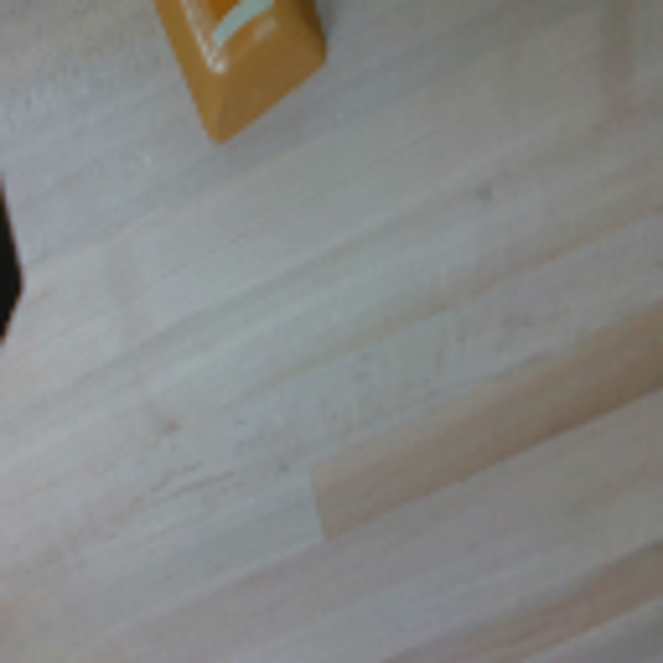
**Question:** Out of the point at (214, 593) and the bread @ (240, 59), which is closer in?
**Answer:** the bread @ (240, 59)

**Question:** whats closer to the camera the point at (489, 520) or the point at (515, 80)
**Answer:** the point at (515, 80)

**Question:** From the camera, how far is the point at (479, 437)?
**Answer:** approx. 0.304 m

